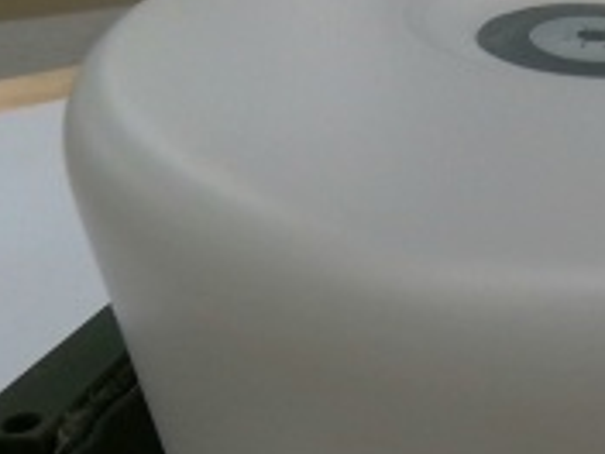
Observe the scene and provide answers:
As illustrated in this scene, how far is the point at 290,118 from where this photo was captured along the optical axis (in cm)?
5.2

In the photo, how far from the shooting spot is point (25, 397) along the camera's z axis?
0.075 meters

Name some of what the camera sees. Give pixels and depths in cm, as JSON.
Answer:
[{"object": "container", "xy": [603, 314], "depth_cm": 3.6}]

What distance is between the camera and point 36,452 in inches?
2.69

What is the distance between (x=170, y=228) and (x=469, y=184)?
1.8 centimetres

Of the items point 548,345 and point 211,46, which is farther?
point 211,46

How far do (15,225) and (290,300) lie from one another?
0.933 feet

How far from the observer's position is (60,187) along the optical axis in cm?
33.1

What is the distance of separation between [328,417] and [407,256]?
1.1cm

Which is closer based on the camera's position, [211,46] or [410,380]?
[410,380]

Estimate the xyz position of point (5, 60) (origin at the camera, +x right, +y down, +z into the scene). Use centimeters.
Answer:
(-54.3, -30.9, 160.0)

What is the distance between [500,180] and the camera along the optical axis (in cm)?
4.4

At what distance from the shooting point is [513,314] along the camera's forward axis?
3.7 centimetres

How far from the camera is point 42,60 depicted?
163.8 centimetres

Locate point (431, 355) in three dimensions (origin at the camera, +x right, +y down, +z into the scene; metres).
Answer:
(0.007, 0.007, 0.038)

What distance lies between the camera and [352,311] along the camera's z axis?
0.040m
